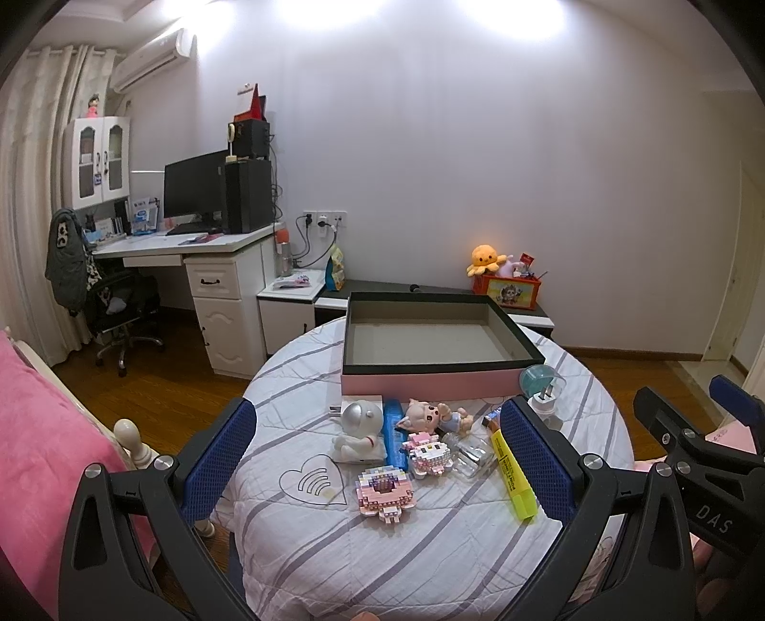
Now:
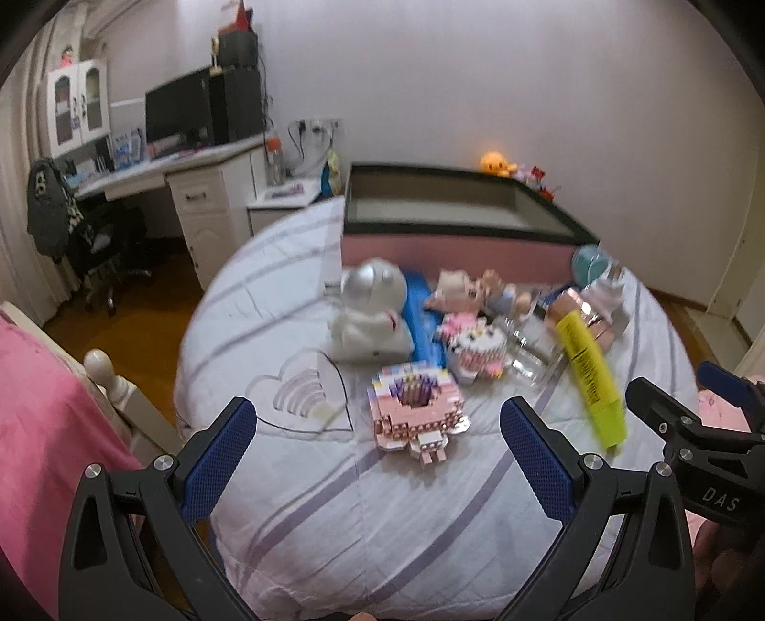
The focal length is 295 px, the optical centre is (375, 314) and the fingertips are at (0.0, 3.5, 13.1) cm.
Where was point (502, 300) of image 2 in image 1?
[451, 422]
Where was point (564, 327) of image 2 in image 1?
[495, 439]
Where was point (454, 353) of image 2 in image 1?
[412, 460]
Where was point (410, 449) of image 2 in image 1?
[379, 516]
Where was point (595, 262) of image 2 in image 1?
[538, 379]
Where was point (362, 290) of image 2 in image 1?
[353, 421]
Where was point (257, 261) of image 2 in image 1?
[278, 381]
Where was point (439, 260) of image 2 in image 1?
[411, 388]
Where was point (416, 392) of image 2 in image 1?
[385, 484]
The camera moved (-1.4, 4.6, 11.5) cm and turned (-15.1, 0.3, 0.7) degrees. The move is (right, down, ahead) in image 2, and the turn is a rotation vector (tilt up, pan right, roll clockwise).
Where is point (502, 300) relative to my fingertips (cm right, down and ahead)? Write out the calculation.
Match in image 1: (451, 422)
Lens distortion: small
Corrected for the turn = (451, 422) rotated by (15.1, -0.3, -0.7) degrees = (446, 339)
Shift in x = 446 - 502 = -56 px
Pixels from centre = 446 - 375 = 71 px
Depth = (focal length · move right - pixels from centre · move ahead) / shift = (295 · (-1.4) - 71 · 11.5) / (-56) = (-413 - 816.5) / (-56) = -1229.5 / (-56) = 22.0 cm
Right of the camera ≈ 10.2 cm
Down from the camera ≈ -1.1 cm
From the fingertips = (right, down, depth) - fingertips = (10.2, -1.1, 22.0) - (0.0, 3.5, 13.1) = (10.2, -4.6, 8.9) cm
Between the fingers? no
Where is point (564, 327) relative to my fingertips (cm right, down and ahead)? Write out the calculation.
Match in image 1: (495, 439)
Lens distortion: too large to triangulate
Depth by eye ≈ 19.2 cm
Right of the camera ≈ 14.5 cm
Down from the camera ≈ 1.0 cm
From the fingertips = (right, down, depth) - fingertips = (14.5, 1.0, 19.2) - (0.0, 3.5, 13.1) = (14.5, -2.5, 6.1) cm
Between the fingers? no
